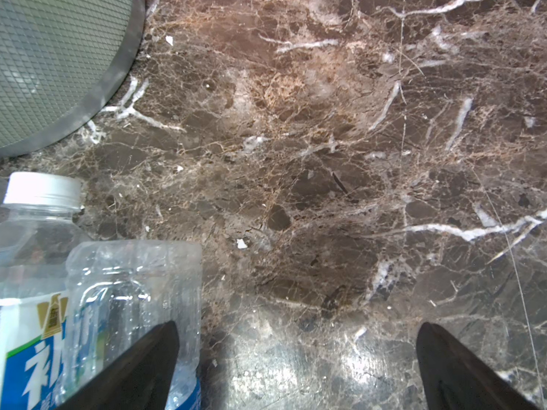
**Question:** distance left right from fingers to the white cap located at (33, 189)?
**Answer:** 14.0 centimeters left

**Question:** How far ahead of the fingertips, along the gripper's axis, is the white cap located at (33, 189)?
**Answer:** 6.2 centimeters

**Question:** What vertical offset, in the gripper frame, lies between the white cap located at (33, 189) and the gripper's approach axis?
**Answer:** 3.0 centimeters up

